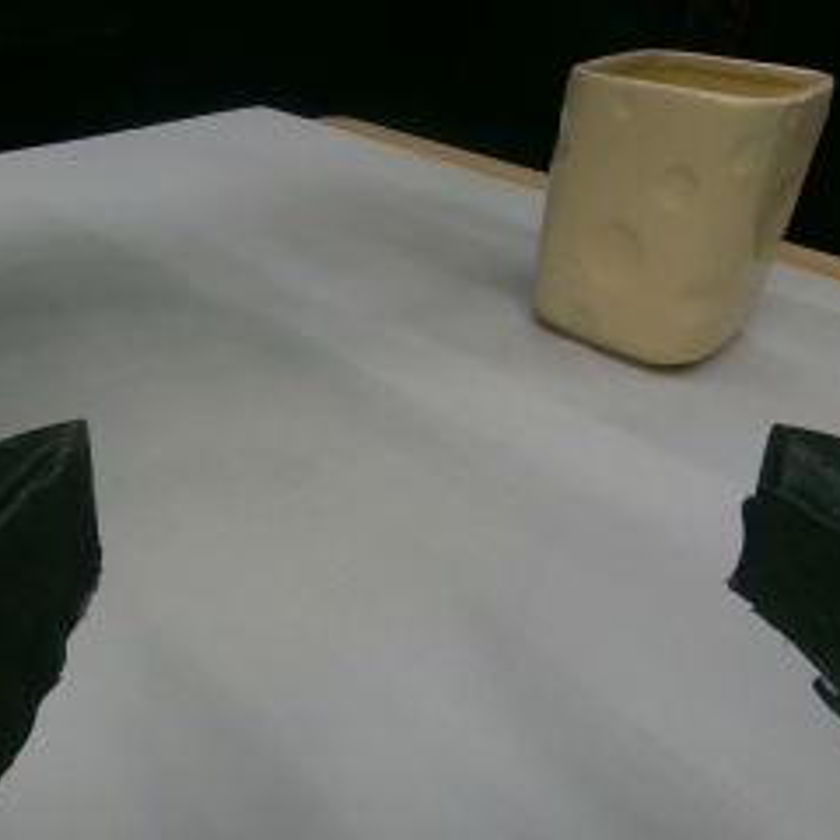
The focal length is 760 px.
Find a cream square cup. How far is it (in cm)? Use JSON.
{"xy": [691, 131], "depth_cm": 26.8}
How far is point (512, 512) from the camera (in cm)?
24.6
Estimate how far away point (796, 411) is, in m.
0.30
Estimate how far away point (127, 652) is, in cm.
19.8
